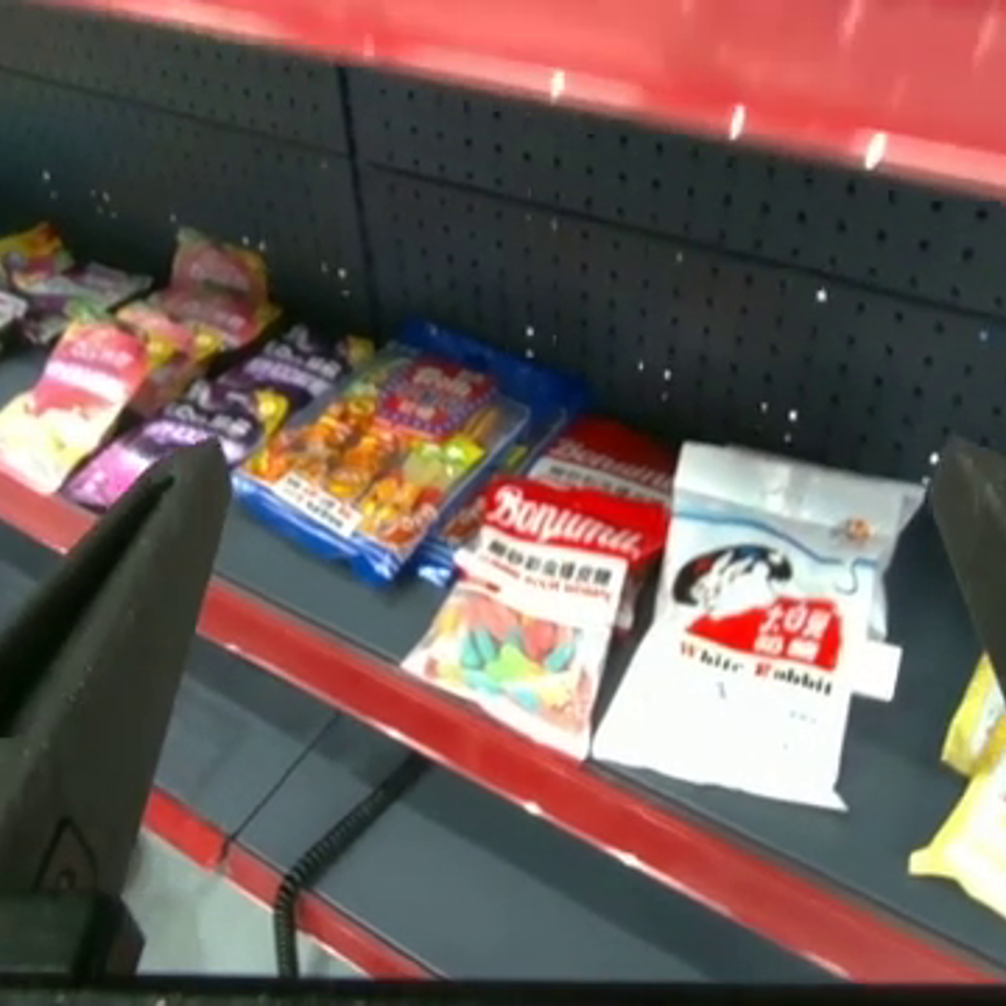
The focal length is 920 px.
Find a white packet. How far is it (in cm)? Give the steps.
Position in the image: (761, 655)
Edges: (657, 601), (894, 653)
Size in pixels = √((894 − 657)² + (653 − 601)²) = 243 px
True size ≈ 14.3 cm
Depth = focal length × true size / size in pixels = 920 × 14.3 / 243 = 54.1 cm
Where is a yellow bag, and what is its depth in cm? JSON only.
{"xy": [996, 848], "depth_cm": 47.8}
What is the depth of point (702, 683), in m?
0.545
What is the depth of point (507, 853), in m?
0.905
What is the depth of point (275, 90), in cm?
72.4
